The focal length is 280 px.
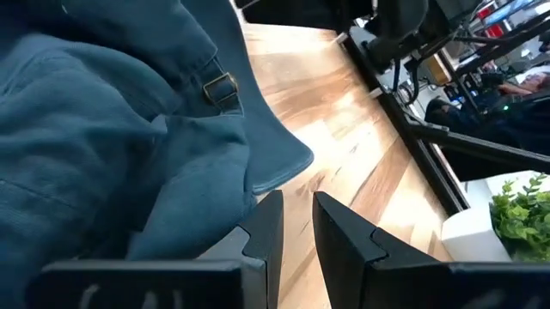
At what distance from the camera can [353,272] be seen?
0.220 ft

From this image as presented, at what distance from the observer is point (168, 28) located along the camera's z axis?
0.504ft

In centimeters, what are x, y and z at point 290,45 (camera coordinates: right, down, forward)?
(1.7, -14.2, 35.1)

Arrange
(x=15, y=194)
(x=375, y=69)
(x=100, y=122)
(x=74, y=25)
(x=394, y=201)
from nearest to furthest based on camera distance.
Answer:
(x=15, y=194) < (x=100, y=122) < (x=74, y=25) < (x=394, y=201) < (x=375, y=69)

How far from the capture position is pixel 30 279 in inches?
2.92

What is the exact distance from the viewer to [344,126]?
359 mm

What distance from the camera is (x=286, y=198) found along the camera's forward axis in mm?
230

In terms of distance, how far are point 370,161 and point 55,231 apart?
34.6 cm

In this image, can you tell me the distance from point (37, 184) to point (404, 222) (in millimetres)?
377

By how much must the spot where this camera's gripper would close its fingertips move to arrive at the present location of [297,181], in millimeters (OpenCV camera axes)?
(9, 3, 140)

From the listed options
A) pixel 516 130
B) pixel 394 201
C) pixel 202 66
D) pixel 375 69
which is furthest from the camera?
pixel 516 130

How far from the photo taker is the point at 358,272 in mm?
64

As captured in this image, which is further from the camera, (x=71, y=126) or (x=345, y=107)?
(x=345, y=107)

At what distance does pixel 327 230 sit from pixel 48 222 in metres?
0.08

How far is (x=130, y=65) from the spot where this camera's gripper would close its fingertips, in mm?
101

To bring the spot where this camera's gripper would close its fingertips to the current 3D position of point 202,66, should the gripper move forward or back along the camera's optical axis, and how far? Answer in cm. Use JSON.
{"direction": "forward", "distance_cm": 6.7}

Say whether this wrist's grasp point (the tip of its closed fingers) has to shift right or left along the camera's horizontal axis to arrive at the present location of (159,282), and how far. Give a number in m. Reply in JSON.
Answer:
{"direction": "left", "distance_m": 0.025}

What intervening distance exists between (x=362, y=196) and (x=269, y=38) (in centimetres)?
21.1

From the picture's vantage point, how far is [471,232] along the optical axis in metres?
0.39

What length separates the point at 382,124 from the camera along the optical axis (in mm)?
459

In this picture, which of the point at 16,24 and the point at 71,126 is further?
the point at 16,24

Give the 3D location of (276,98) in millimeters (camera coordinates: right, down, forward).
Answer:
(-1, -59, 280)

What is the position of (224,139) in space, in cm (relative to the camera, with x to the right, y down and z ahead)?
(-3.0, -1.0, 16.1)

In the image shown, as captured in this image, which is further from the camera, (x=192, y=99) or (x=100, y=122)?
(x=192, y=99)

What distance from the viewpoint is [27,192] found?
0.252 ft

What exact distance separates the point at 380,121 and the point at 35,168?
0.45 m

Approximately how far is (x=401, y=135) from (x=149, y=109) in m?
0.45
